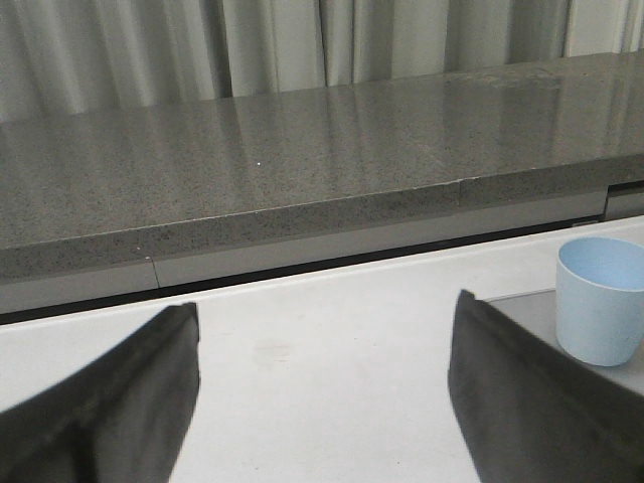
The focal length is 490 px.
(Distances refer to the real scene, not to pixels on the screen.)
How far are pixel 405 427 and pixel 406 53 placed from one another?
98.6 centimetres

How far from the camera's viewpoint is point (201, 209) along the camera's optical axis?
1.890 feet

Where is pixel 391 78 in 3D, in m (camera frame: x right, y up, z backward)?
(0.167, 0.339, -1.195)

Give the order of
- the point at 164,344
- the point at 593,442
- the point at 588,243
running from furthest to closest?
the point at 588,243
the point at 164,344
the point at 593,442

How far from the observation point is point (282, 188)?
61.4cm

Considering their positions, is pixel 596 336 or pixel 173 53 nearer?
pixel 596 336

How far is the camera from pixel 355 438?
38.9 cm

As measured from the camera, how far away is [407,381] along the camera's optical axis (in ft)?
1.44

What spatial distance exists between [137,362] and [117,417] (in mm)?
10

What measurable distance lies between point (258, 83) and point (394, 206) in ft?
2.21

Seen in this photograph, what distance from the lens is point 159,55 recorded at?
1.07 m

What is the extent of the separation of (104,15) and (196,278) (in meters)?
0.72

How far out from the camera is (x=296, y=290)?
1.889ft

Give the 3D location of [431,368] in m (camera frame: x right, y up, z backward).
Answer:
(0.098, -0.136, -0.450)

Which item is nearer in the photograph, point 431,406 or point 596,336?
point 596,336

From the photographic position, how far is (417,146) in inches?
28.33

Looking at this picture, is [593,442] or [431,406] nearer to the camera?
[593,442]

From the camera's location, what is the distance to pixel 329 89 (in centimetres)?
112.9

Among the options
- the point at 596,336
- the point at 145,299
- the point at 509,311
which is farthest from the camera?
the point at 145,299

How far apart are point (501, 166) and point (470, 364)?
56.3cm

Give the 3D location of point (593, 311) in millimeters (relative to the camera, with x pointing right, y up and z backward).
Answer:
(198, -68, -365)

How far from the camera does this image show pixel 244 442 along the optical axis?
393 mm

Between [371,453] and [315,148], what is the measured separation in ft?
1.55
